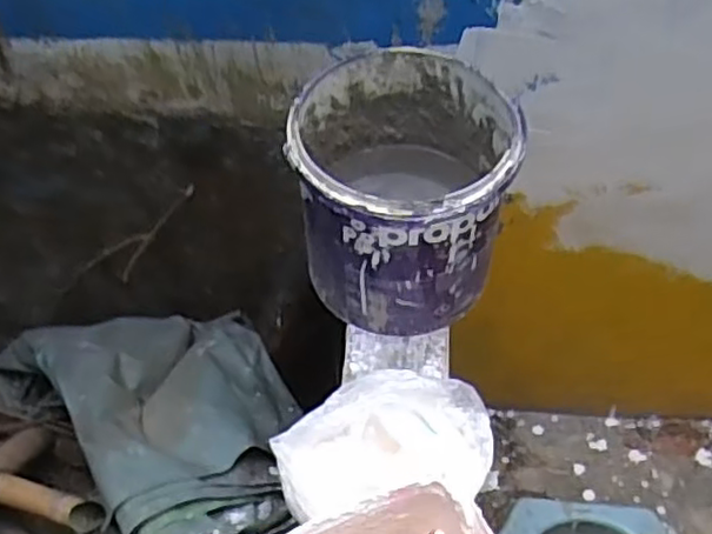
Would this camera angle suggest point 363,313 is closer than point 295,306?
Yes

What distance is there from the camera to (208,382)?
3.319 feet

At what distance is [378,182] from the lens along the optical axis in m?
0.775

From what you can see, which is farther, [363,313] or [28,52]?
[28,52]

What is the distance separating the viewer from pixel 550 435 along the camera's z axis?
1.423 metres

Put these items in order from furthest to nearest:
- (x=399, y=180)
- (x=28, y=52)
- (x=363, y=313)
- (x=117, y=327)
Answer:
(x=117, y=327), (x=28, y=52), (x=399, y=180), (x=363, y=313)

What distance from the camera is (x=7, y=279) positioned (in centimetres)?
124.1

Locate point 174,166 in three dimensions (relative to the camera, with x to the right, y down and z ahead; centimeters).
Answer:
(-23.1, -12.9, 99.9)

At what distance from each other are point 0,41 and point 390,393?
1.973 feet

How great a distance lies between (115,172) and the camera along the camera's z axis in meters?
1.010

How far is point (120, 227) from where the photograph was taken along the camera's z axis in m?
1.092

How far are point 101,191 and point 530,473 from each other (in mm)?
852

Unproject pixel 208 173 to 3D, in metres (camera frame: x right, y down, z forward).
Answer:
(-0.194, -0.123, 1.029)

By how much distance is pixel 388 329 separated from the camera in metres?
0.704

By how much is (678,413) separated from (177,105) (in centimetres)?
106.3

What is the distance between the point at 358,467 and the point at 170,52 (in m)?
0.499

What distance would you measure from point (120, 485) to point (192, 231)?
40.3 cm

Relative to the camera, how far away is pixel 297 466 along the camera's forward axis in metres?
0.613

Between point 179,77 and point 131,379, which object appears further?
point 131,379

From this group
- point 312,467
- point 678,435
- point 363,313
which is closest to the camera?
point 312,467

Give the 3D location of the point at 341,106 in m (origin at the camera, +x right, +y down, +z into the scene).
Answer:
(-0.013, -0.144, 0.693)

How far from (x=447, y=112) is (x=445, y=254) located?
0.153 meters

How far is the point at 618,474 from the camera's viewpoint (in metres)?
1.385
